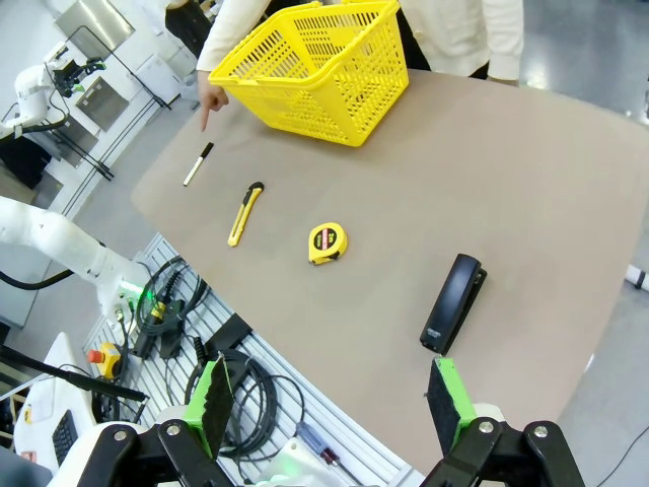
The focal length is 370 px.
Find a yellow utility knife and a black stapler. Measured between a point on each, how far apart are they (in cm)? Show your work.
Yellow utility knife: at (243, 215), depth ≈ 68.8 cm
Black stapler: at (452, 301), depth ≈ 39.0 cm
Offset across the image ≈ 32.2 cm
Depth offset = 68.8 − 39.0 = 29.8 cm
Total distance = √(offset across the image² + depth offset²) = √(32.2² + 29.8²) = 43.9 cm
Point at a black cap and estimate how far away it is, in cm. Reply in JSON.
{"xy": [208, 149], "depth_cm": 89.9}
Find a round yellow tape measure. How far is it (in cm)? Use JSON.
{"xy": [327, 241], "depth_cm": 54.6}
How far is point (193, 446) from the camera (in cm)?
8.0
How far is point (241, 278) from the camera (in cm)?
62.3
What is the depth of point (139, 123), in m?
3.910
